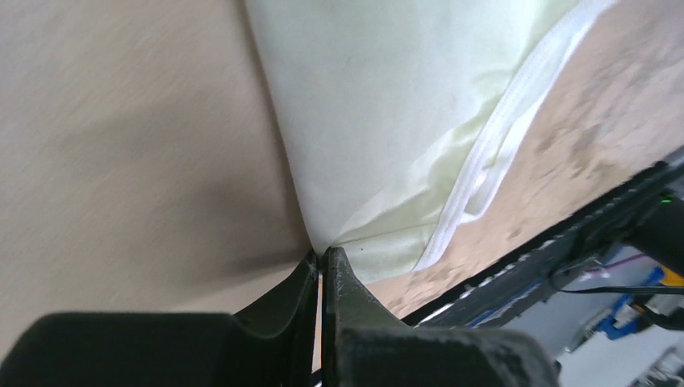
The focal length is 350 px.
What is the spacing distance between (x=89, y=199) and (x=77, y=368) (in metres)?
0.077

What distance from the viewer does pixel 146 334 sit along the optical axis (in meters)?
0.033

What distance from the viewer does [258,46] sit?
9.0 centimetres

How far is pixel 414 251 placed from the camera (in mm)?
185

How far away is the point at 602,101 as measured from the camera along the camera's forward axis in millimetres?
201

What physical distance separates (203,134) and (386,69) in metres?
0.061

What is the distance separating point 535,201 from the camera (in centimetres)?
23.7

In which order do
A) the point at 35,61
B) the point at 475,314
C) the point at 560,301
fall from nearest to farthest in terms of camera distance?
the point at 35,61 → the point at 475,314 → the point at 560,301

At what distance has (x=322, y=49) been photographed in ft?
0.325

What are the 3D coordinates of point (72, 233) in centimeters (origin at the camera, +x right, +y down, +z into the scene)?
(-7.6, 1.0, 9.4)

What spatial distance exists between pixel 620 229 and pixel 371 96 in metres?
0.352

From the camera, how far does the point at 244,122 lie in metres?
0.100

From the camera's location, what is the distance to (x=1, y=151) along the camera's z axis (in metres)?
0.076

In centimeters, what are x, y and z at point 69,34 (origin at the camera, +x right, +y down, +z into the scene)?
(-5.7, -3.3, 7.1)

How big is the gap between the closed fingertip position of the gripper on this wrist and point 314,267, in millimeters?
26

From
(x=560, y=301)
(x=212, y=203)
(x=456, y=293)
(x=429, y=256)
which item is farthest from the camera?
(x=560, y=301)

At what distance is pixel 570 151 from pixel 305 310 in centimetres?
21.2

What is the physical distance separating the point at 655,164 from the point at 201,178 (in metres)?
0.418

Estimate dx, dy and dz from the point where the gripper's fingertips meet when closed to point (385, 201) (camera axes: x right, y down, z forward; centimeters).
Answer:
(2.4, -2.3, 0.3)

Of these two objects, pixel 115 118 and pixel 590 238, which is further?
pixel 590 238

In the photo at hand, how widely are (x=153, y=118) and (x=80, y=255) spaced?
0.048 metres

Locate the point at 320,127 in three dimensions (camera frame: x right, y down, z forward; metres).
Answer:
(-0.009, -0.023, 0.114)

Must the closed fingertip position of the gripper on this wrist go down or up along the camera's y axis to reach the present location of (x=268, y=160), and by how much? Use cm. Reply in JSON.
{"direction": "up", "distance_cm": 3.7}

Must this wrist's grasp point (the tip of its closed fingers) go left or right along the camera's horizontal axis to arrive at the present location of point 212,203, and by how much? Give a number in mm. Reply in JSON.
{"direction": "left", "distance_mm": 35}

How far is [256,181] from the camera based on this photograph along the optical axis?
11.4 centimetres

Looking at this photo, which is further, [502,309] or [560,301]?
[560,301]

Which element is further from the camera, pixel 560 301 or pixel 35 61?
pixel 560 301
